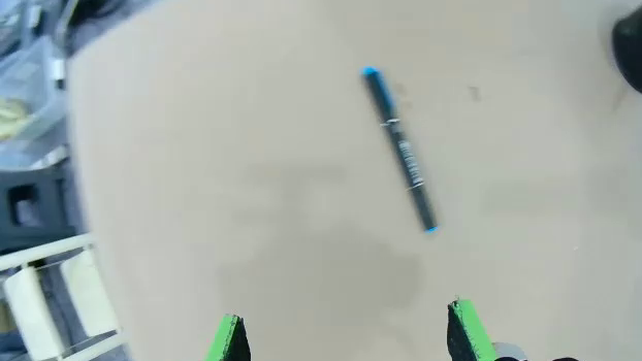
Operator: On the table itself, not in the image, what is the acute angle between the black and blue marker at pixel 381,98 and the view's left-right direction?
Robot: 69°
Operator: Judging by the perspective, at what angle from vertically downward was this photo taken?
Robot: 9°
